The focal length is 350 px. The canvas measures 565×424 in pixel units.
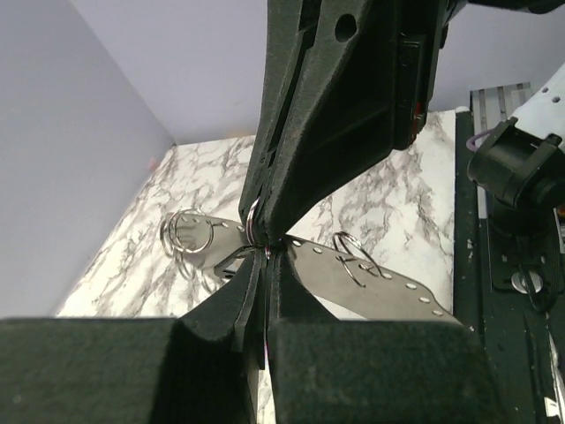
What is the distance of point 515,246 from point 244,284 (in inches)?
17.20

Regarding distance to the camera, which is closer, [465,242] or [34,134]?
[465,242]

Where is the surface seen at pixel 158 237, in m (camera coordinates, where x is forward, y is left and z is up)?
(0.712, 0.262, -0.043)

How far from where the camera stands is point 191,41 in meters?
0.72

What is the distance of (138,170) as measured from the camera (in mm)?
869

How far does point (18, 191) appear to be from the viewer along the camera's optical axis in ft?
2.07

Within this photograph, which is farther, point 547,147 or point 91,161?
point 91,161

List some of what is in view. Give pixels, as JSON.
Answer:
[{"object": "keyring", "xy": [352, 274]}]

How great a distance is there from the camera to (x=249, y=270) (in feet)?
0.40

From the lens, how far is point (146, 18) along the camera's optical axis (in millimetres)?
702

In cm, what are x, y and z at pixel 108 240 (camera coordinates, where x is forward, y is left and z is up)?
(77.5, 39.9, -5.5)

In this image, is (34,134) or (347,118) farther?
(34,134)

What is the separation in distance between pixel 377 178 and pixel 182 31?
1.634 ft

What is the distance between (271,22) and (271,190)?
67 mm

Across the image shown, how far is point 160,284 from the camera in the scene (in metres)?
0.62

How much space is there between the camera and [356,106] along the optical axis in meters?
0.15

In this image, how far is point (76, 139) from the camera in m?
0.73

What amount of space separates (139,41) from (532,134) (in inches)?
29.86
